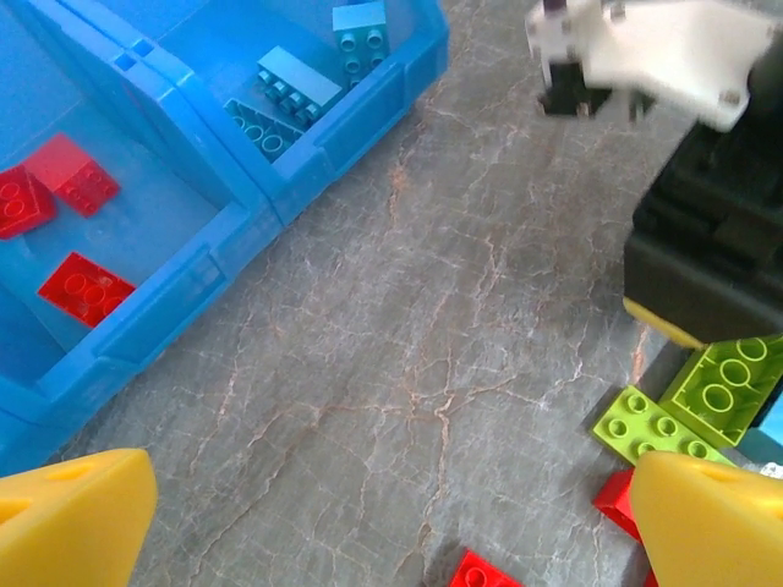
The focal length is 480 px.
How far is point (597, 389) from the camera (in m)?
0.251
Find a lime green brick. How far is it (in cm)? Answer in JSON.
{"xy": [724, 384], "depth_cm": 22.7}
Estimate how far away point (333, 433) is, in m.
0.256
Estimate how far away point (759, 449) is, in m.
0.219
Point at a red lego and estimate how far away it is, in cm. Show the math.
Position in the image: (88, 292)
Endpoints: (70, 315), (101, 266)
Span in pixels = sqrt((101 - 70)^2 + (315 - 266)^2) = 58 px
Actual span: about 3.2 cm
Distance from the camera = focal length * actual span / span in pixels = 480 * 3.2 / 58 = 26.5 cm
